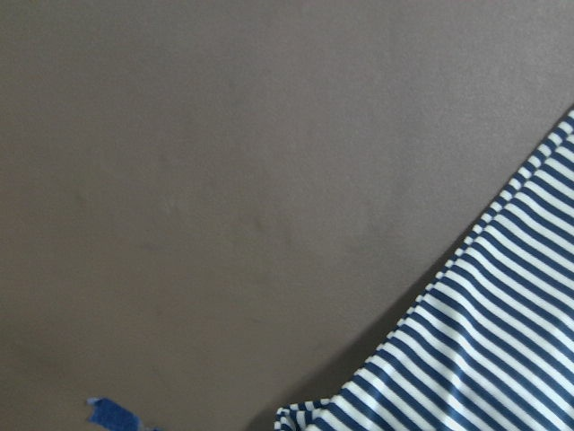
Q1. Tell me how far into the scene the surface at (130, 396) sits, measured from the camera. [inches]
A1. That's 6.9in.

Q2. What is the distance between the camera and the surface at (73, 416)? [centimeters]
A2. I'd estimate 17.3cm.

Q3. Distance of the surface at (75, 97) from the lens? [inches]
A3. About 6.8in from the camera.

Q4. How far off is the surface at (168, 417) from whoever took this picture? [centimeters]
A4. Around 17.8cm.

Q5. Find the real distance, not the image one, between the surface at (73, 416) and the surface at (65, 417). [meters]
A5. Straight line: 0.003m.

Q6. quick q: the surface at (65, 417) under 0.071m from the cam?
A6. No

